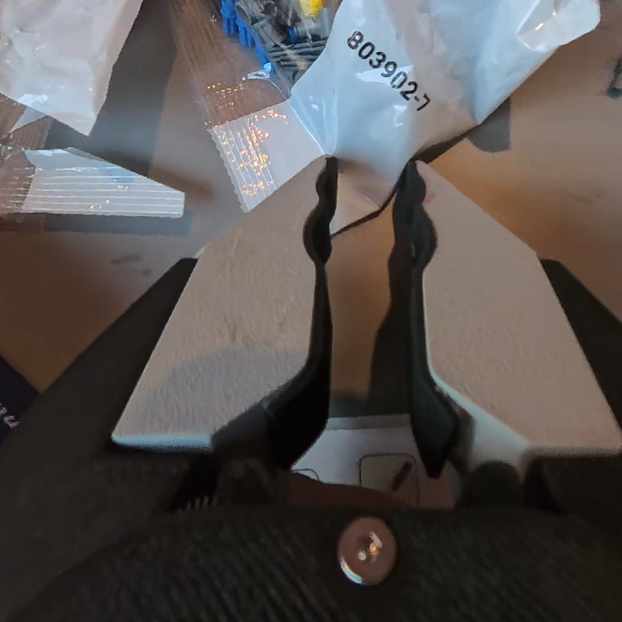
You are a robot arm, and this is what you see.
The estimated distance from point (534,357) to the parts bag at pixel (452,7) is 8.4 cm.
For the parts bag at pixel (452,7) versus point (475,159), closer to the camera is the parts bag at pixel (452,7).
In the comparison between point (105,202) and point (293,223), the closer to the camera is point (293,223).
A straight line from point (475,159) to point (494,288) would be 7.5 cm long.
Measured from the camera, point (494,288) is 8.5 cm away.
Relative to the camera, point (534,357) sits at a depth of 7.4 cm.
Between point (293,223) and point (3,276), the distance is 10.7 cm.
